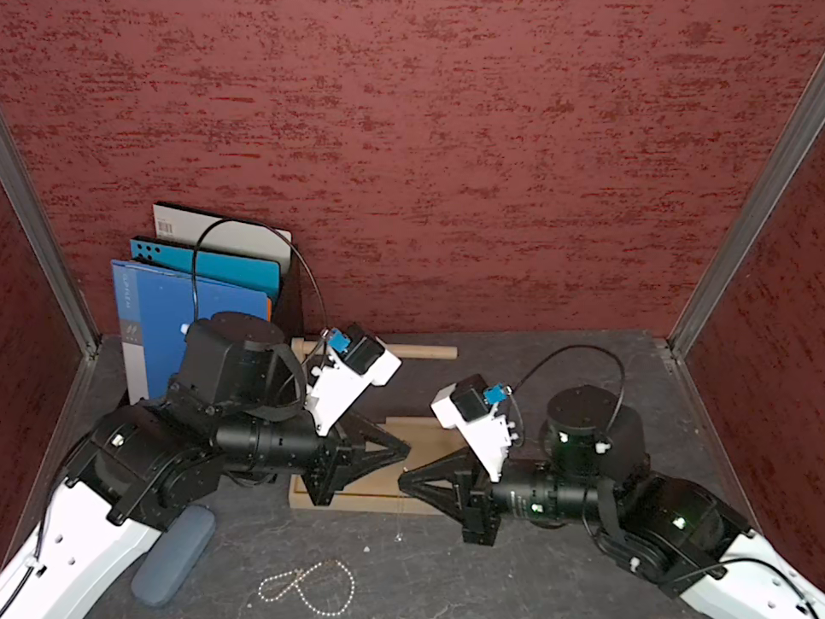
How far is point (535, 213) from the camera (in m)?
1.046
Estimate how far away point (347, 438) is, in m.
0.507
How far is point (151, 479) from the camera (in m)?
0.412
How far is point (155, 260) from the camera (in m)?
0.948
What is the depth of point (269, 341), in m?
0.460
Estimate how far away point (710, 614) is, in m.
0.472
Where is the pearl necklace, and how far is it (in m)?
(328, 589), 0.912 m
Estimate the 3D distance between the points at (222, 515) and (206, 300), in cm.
34.1
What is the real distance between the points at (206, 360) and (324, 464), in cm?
13.5
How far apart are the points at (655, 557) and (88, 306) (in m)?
1.096
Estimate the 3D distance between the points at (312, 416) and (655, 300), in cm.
92.9
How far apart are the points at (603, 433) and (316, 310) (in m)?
0.810
